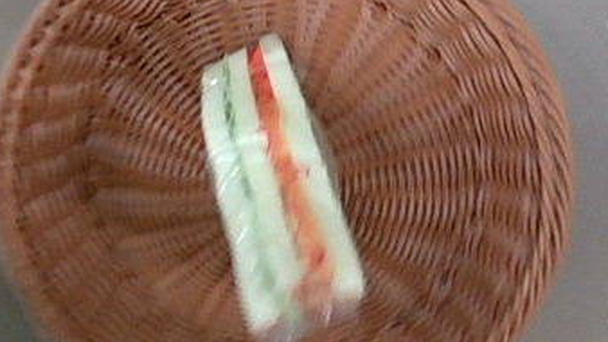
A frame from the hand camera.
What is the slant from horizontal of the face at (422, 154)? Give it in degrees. 3 deg.
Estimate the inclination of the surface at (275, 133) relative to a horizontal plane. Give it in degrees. 55 deg.
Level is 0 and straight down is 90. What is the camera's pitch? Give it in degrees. 71 deg.
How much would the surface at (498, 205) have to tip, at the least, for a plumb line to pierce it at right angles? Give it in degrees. 57 deg.
